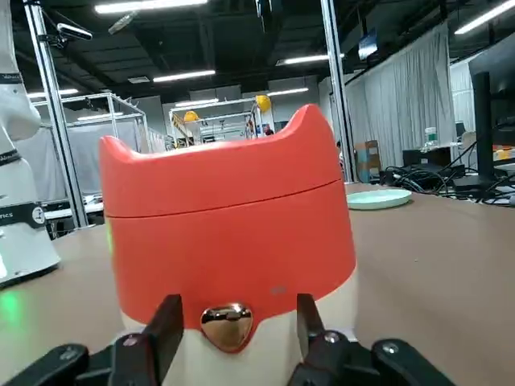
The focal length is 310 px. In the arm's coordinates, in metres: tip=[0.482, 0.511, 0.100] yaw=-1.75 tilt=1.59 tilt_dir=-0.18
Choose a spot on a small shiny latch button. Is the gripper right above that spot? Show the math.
Small shiny latch button: at (227, 325)
Going straight down, the gripper lands at: (241, 303)
Gap right in the picture ≈ -0.009 m
Gap up in the picture ≈ -0.002 m
Picture right, in the arm's axes = (cos(yaw), sin(yaw)) = (cos(-1.75), sin(-1.75)) = (-0.178, -0.984)
Picture up, in the arm's axes = (-sin(yaw), cos(yaw)) = (0.984, -0.178)
Move = gap right · picture right + gap up · picture up = -0.009 · (-0.178, -0.984) + (-0.002) · (0.984, -0.178) = (0.000, 0.009) m
New position = tip + move = (0.482, 0.511) + (0.000, 0.009) = (0.482, 0.520) m
Distance to move = √(0.000² + 0.009²) = 0.009 m
Lined up (within 0.02 m)? 0.009 < 0.02, so yes
